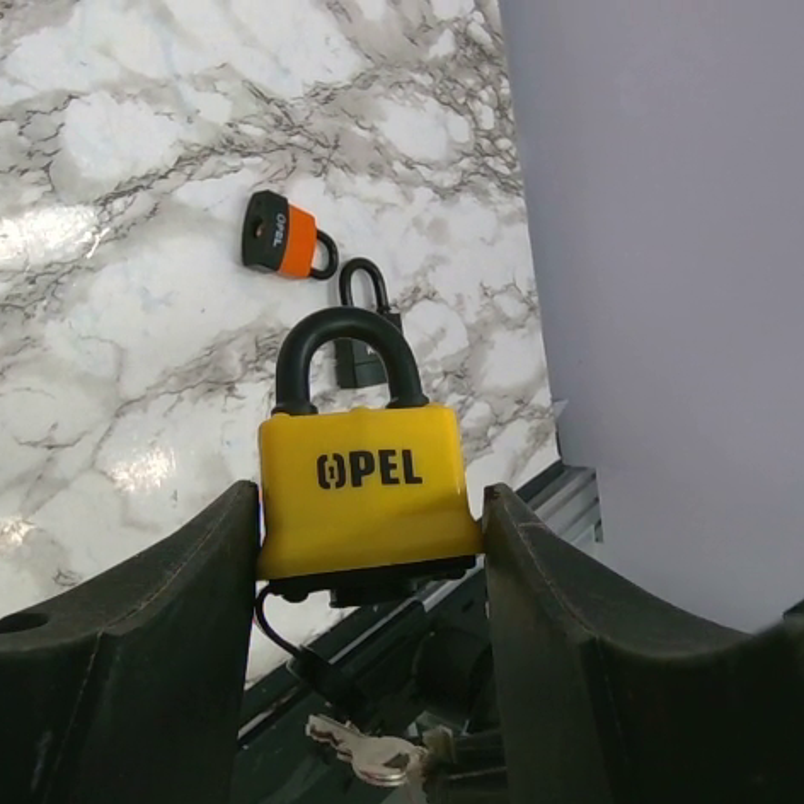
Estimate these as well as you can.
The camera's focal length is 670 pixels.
The answer for where the shackle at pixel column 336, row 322 is vertically in the image relative to the thin key is up.
Sliding the padlock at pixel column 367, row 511 over to the thin key would move it in the image in this vertical direction: down.
